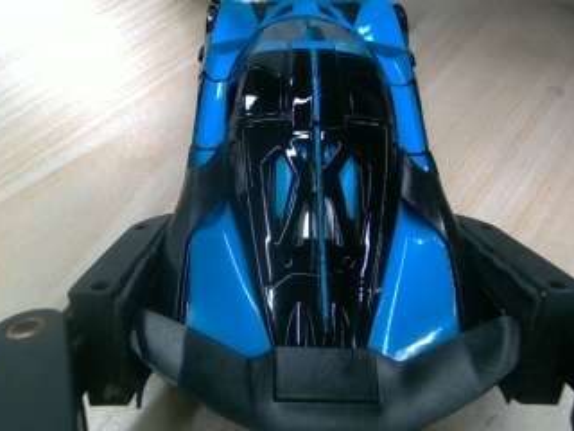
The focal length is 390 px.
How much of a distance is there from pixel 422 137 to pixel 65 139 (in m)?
0.11

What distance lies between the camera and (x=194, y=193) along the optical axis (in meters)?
0.08

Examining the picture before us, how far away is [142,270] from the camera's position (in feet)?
0.23

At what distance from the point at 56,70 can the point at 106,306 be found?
12.6 centimetres

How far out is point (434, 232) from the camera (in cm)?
7.6

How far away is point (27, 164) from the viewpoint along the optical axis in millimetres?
123

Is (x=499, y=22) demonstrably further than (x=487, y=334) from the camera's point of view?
Yes

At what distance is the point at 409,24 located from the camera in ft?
0.55

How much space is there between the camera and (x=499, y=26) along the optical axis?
17.0cm

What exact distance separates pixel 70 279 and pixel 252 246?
58mm

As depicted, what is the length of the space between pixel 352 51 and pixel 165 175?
67mm

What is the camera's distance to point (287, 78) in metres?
0.10

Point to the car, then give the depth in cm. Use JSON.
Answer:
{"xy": [313, 169], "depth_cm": 8.6}

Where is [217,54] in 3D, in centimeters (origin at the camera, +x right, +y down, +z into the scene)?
(-2.1, -4.8, 11.6)

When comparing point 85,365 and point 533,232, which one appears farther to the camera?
point 533,232

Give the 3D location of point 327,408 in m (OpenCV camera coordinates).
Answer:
(0.006, 0.031, 0.063)

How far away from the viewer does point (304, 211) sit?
0.08 m
